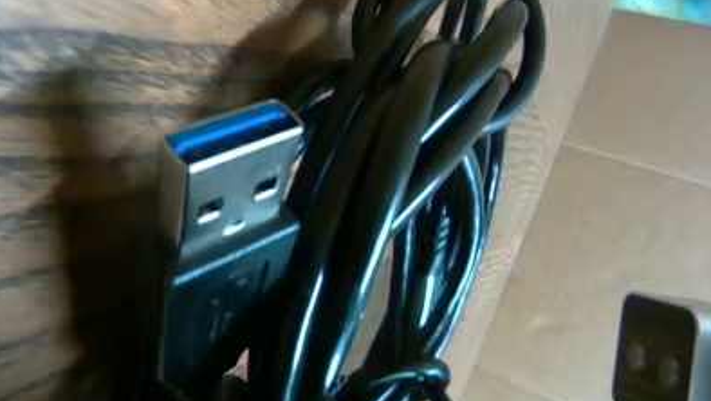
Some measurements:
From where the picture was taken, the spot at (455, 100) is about 9 centimeters away.
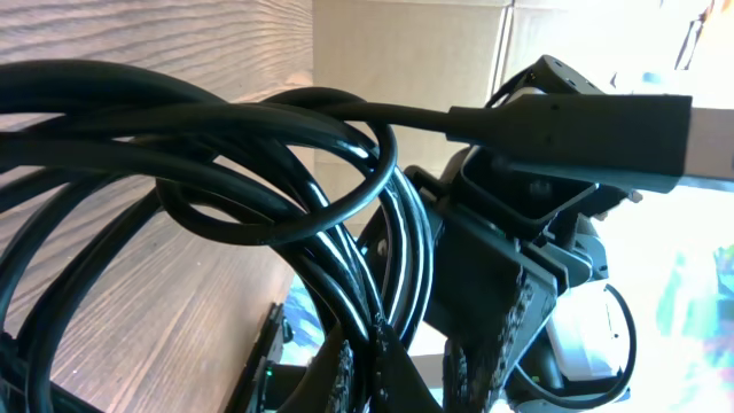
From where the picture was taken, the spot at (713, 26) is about 79 centimeters away.
